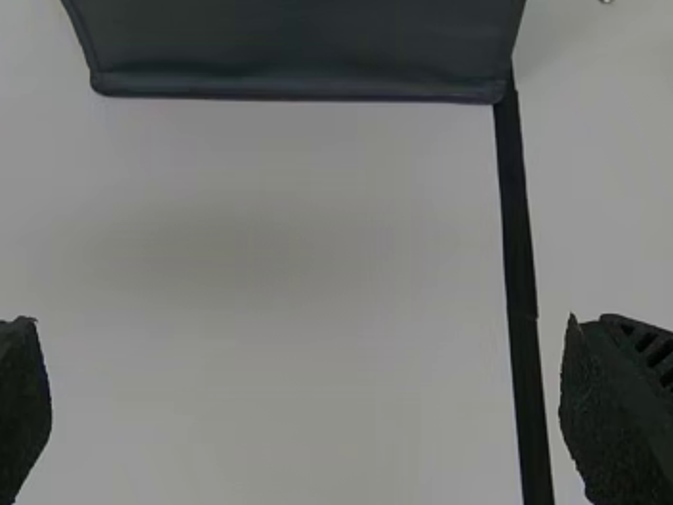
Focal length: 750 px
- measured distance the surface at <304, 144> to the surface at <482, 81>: 13.3 cm
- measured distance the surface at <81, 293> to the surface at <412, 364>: 21.2 cm
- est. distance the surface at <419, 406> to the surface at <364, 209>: 13.9 cm
